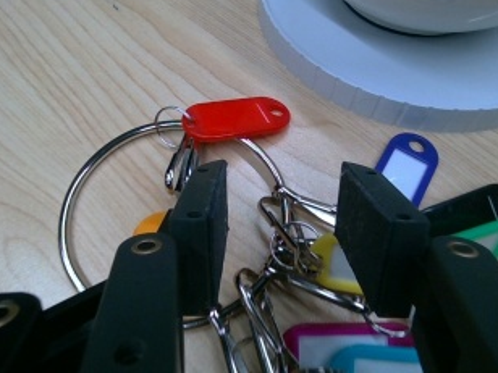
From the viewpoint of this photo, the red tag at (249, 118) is 15 cm away.
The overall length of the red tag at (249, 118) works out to 5 cm.
